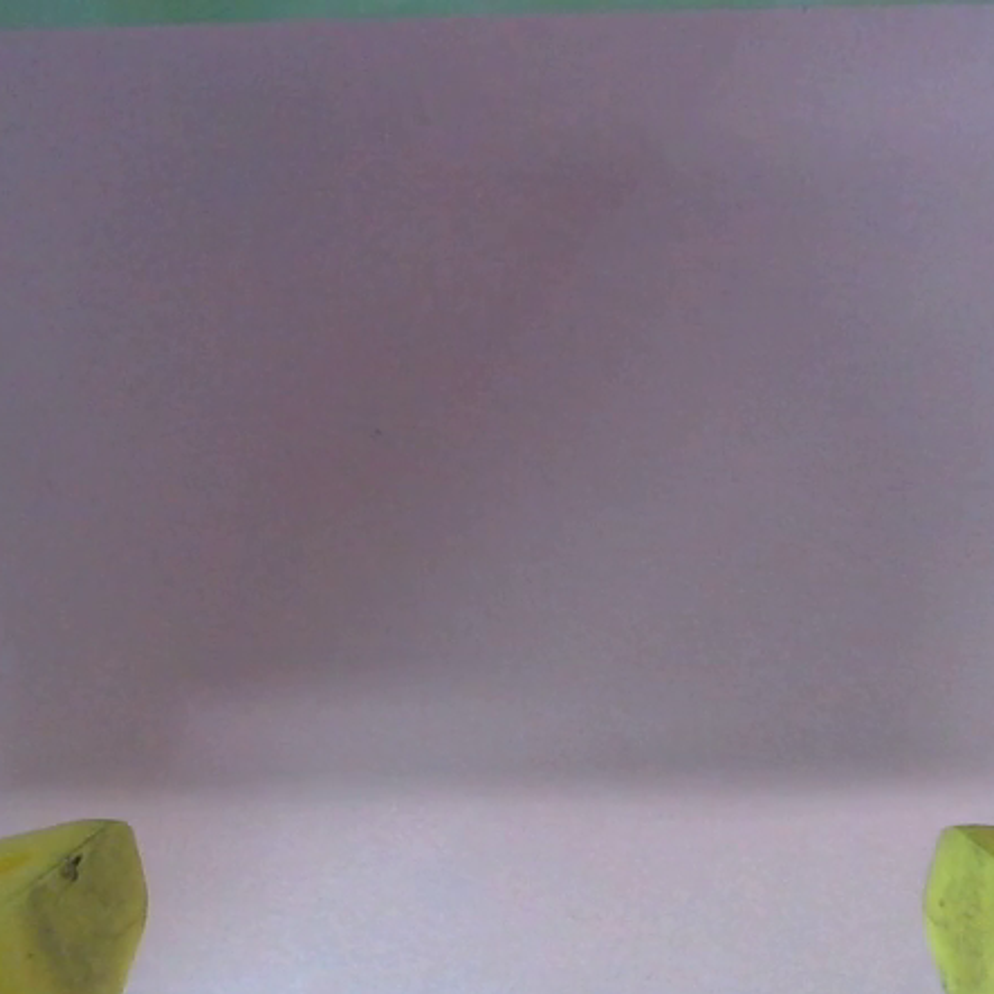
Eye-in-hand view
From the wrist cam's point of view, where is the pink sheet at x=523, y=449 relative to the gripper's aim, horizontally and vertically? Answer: left 1 mm and up 32 mm
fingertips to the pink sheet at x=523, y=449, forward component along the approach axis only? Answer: 25 mm
